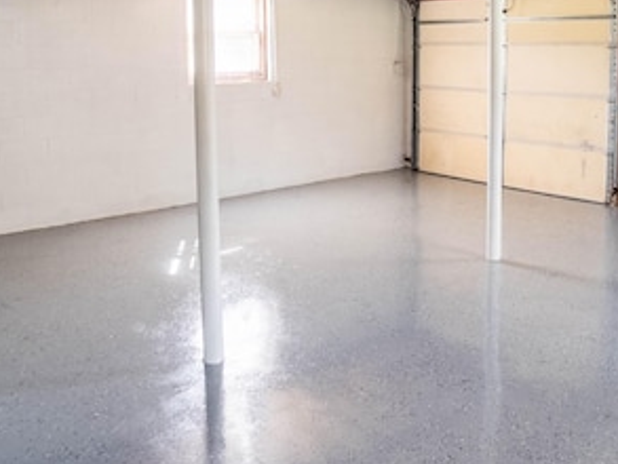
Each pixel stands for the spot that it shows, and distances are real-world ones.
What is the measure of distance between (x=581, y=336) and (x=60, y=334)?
8.13 feet

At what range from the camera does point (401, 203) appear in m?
6.38

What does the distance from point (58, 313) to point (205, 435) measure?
61.7 inches

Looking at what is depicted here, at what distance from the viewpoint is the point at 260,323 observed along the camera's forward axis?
149 inches

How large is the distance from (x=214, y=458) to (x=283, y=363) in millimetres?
739

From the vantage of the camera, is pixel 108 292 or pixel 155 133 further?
pixel 155 133

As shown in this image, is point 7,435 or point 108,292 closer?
point 7,435

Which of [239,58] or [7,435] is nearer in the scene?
[7,435]

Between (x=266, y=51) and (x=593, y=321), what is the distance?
13.8ft

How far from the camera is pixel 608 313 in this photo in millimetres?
3712

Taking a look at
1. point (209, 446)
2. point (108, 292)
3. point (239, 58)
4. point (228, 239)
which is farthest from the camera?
point (239, 58)

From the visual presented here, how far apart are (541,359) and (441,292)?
0.96 m

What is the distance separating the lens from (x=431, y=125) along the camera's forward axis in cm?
777

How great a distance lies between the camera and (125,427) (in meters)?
2.87

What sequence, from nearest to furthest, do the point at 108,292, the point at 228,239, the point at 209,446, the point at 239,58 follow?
the point at 209,446
the point at 108,292
the point at 228,239
the point at 239,58

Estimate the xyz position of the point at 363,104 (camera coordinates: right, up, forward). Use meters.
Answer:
(0.59, 1.35, 7.60)

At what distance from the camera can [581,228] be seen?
5383 millimetres

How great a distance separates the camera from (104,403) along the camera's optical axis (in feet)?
10.00

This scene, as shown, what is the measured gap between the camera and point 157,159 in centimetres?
628

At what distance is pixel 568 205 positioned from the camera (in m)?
6.18

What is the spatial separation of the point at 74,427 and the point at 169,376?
47cm

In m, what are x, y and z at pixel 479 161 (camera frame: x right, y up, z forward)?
(1.75, 0.72, 7.32)

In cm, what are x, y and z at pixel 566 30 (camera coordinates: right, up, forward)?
(234, 182, 627)
